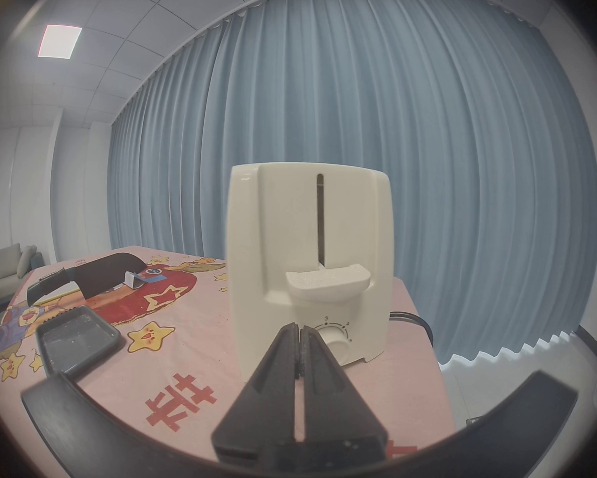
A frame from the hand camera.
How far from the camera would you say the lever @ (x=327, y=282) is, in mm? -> 94 mm.
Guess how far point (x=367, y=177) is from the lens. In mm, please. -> 110 mm.
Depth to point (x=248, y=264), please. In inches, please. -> 3.8 in.
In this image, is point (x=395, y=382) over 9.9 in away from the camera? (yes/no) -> No.
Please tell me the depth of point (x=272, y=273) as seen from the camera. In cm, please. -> 10.2 cm.
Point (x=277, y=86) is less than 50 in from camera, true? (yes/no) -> Yes.
